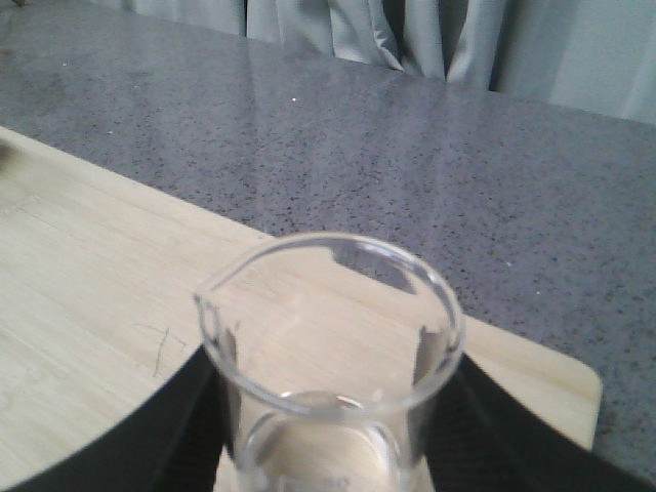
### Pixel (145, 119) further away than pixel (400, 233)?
yes

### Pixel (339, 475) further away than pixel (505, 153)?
no

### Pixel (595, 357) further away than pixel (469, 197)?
no

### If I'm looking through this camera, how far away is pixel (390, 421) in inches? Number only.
3.6

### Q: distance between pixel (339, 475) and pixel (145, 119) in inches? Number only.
12.9

